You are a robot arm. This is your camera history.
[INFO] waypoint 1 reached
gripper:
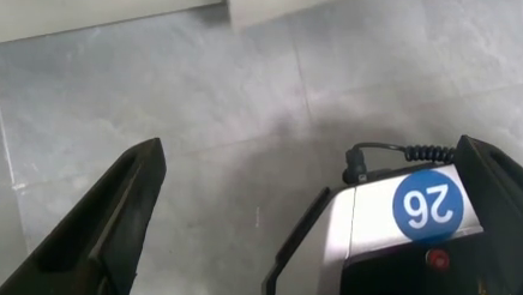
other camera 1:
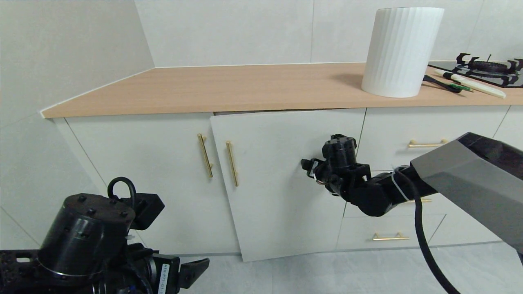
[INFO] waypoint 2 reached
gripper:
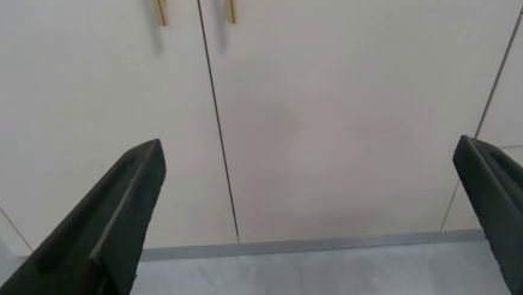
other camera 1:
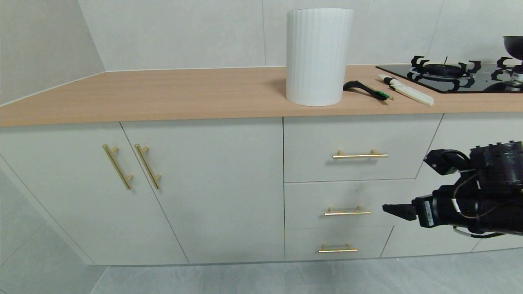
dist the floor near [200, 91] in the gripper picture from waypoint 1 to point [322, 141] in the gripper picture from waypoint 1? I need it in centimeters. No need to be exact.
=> Around 25 cm
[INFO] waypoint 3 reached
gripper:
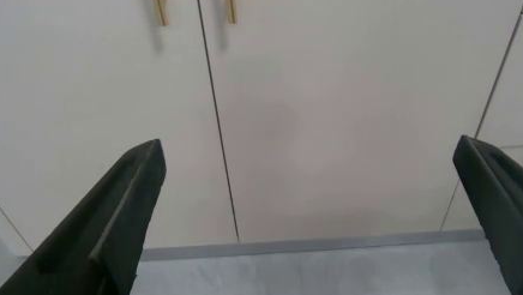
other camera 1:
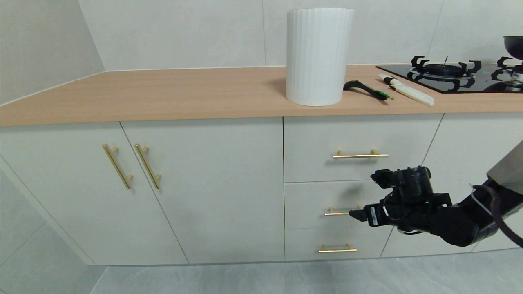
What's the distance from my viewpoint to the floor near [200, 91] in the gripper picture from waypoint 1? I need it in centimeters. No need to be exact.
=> Around 77 cm
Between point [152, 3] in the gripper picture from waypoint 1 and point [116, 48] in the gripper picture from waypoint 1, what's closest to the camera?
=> Point [152, 3] in the gripper picture from waypoint 1
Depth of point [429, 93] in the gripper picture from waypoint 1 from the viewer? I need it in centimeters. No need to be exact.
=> Around 79 cm
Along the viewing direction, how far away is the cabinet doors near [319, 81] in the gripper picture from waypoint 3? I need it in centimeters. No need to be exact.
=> Around 67 cm
